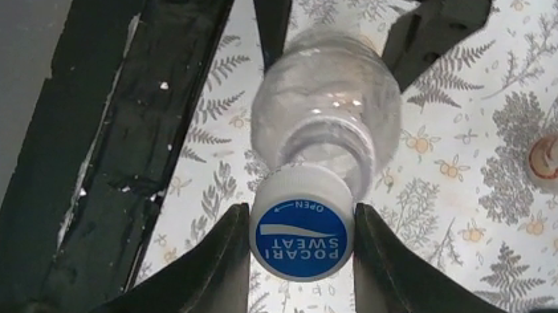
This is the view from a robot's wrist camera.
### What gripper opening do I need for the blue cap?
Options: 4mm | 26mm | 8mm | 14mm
26mm

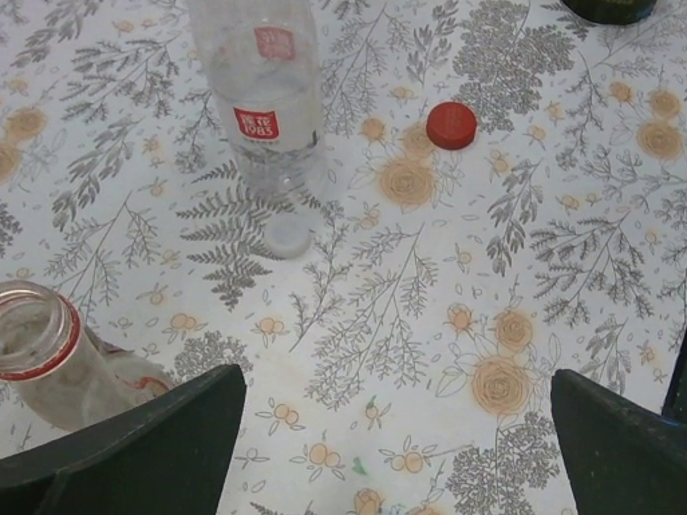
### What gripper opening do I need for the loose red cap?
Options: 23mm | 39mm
39mm

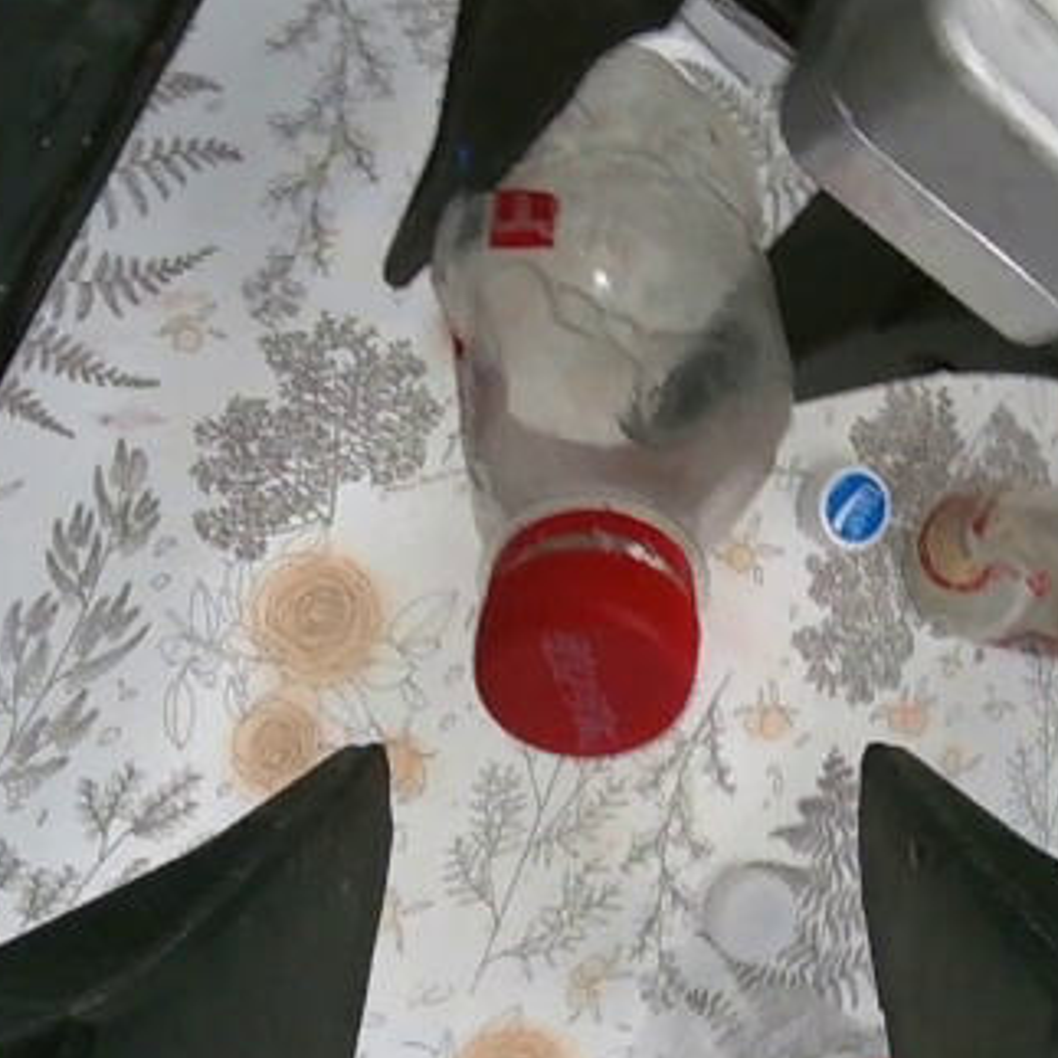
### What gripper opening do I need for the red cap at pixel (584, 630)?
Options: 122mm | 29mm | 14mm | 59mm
29mm

